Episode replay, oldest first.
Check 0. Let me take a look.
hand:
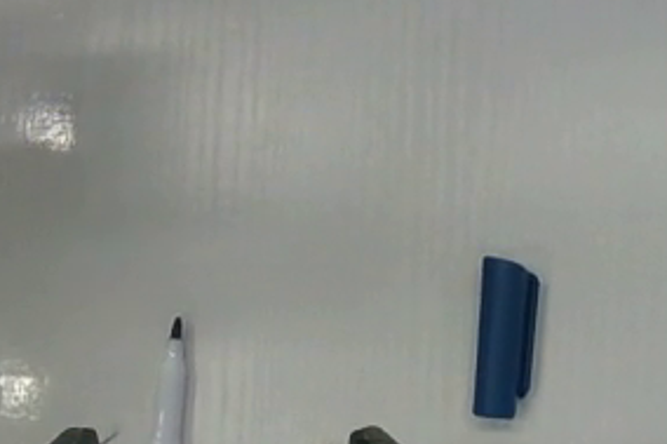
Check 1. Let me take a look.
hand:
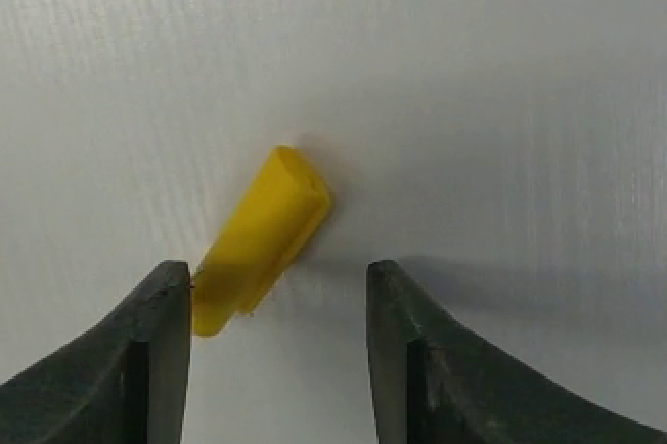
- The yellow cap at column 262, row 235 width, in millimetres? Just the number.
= 14
